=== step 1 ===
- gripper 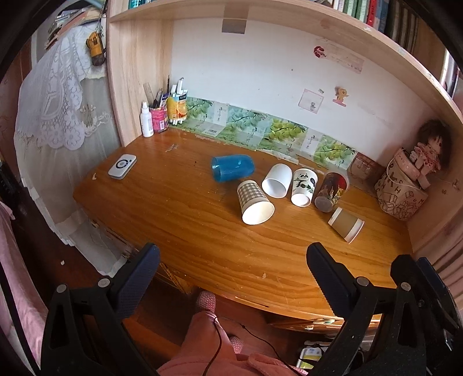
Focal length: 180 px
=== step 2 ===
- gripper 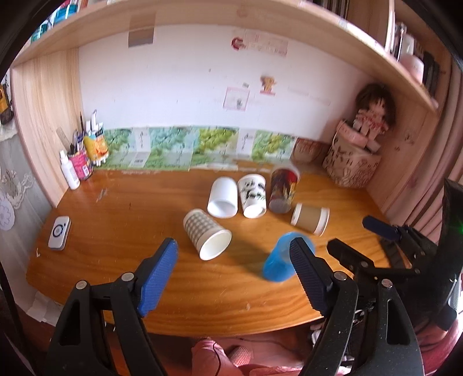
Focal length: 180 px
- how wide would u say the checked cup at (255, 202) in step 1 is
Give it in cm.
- 6.0 cm
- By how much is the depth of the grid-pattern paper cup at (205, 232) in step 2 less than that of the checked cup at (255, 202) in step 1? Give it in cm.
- 4.6 cm
